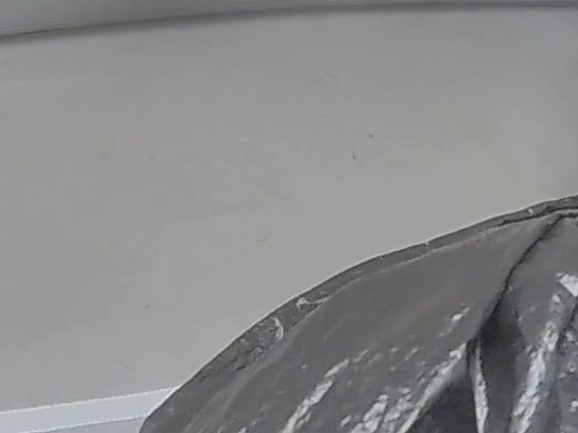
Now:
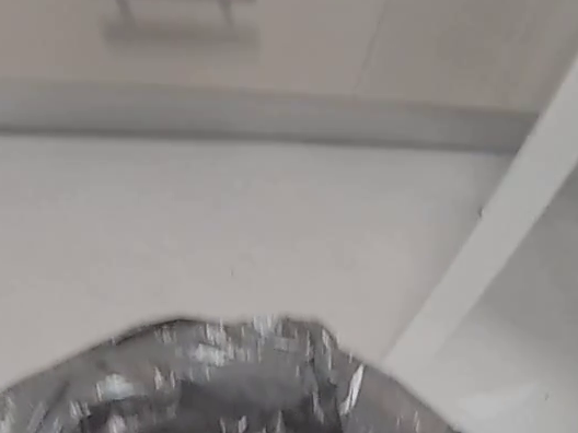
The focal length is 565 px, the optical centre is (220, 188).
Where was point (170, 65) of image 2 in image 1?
out of view
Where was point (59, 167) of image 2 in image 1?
[125, 64]
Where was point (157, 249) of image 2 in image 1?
[259, 141]
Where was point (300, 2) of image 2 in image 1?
out of view
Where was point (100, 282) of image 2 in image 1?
[198, 186]
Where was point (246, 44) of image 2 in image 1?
out of view
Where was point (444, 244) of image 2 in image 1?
out of view
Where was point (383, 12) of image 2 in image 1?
out of view
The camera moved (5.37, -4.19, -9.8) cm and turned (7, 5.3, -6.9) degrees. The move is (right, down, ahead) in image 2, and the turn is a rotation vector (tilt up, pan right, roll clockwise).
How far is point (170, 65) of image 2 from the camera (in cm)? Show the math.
Match in image 1: out of view, so can't triangulate
Depth ~ 55.7 cm
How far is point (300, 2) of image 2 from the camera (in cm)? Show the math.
Match in image 1: out of view, so can't triangulate
Depth ~ 53.4 cm
